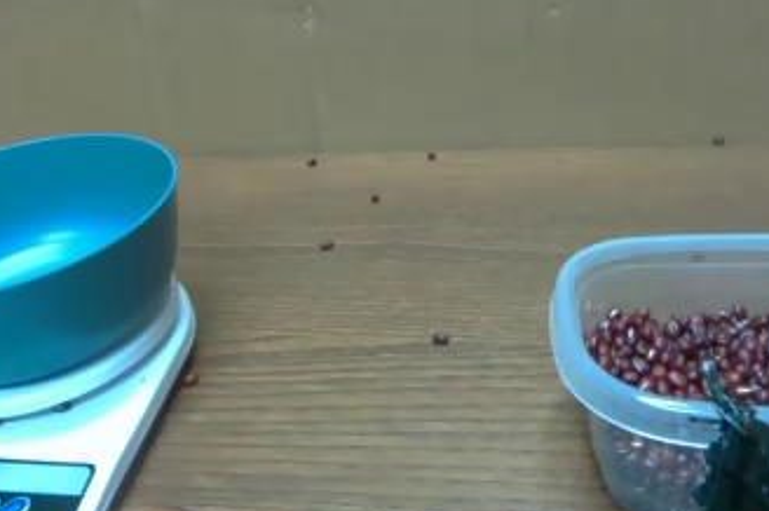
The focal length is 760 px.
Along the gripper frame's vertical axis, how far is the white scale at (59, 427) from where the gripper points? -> 6.9in down.
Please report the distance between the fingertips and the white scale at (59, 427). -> 11.4in.
